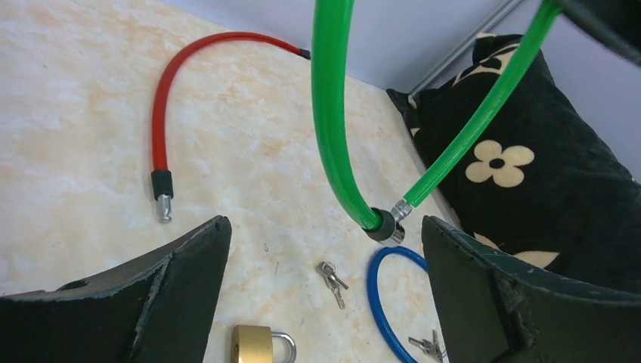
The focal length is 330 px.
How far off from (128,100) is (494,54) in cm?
70.0

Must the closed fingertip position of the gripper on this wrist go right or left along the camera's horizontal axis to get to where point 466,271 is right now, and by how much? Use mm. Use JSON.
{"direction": "right", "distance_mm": 43}

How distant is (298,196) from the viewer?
0.416 meters

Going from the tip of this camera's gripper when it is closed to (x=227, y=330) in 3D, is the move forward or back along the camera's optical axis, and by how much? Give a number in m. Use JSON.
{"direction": "forward", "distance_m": 0.119}

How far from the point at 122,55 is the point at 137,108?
79mm

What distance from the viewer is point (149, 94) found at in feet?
1.170

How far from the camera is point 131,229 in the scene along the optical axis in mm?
265

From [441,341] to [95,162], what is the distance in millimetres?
444

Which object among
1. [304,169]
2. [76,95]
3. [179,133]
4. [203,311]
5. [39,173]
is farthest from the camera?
[304,169]

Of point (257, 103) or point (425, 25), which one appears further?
point (425, 25)

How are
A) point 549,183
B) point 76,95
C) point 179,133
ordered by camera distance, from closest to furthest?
point 76,95
point 179,133
point 549,183

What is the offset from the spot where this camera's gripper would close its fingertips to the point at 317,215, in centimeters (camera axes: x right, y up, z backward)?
(-1.0, -2.4, -26.9)

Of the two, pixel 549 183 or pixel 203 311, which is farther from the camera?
pixel 549 183

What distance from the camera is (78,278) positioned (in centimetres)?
22.5

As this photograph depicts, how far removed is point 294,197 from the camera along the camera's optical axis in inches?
16.15

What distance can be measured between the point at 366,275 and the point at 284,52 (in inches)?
17.27

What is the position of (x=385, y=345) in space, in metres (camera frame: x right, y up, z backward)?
(0.068, -0.185, -0.367)

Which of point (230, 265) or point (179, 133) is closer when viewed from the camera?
point (230, 265)

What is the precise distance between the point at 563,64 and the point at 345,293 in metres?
0.729

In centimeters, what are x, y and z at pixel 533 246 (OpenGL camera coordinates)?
(35.5, -11.1, -55.5)

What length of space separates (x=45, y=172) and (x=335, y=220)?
0.984ft

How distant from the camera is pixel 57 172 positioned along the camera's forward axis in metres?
0.254

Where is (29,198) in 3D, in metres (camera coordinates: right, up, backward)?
(-0.214, -0.012, -0.233)

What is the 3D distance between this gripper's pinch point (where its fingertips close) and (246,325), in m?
0.169

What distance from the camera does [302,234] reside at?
15.10 inches

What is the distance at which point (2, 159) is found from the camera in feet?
0.777

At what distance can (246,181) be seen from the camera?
0.375 meters
